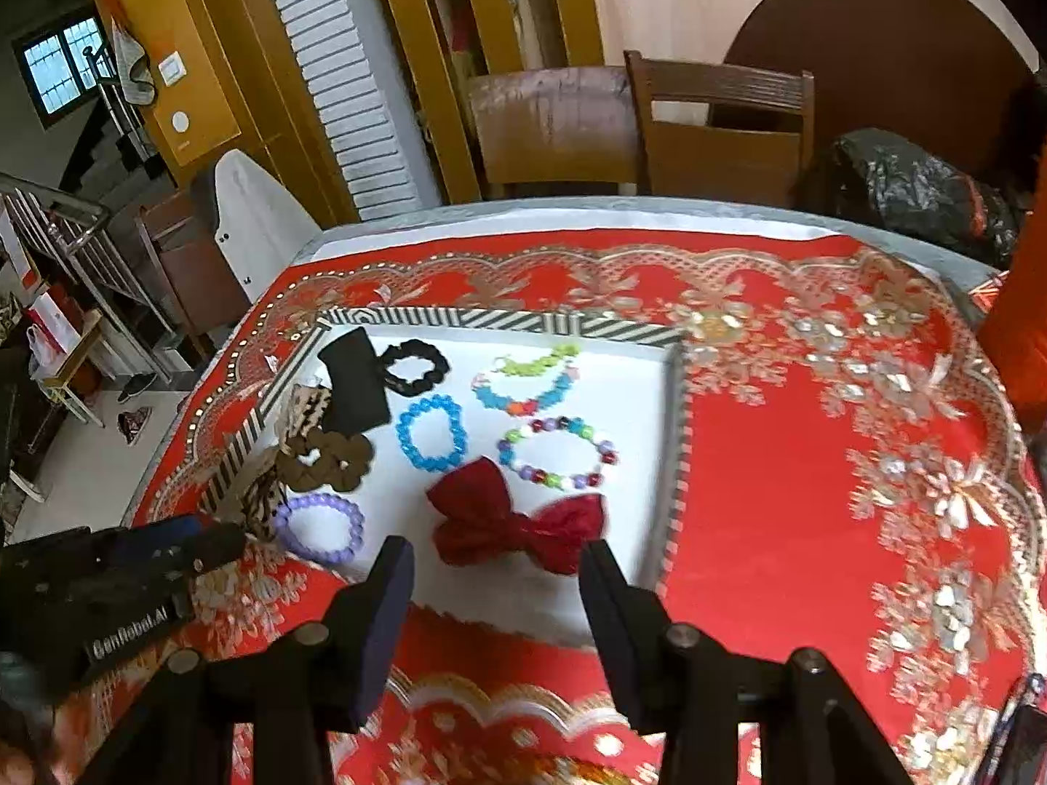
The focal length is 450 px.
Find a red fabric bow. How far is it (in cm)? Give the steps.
Location: (481, 526)
Endpoints: (437, 508), (605, 522)
Span in pixels = √((605 - 437)² + (522 - 508)²) = 169 px
Actual span ≈ 10.2 cm
Depth = focal length · actual span / span in pixels = 450 · 10.2 / 169 = 27.2 cm
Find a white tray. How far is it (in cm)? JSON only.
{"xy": [630, 391], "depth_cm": 31.7}
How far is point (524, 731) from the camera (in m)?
0.201
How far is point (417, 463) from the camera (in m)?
0.318
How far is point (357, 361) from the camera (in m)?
0.361
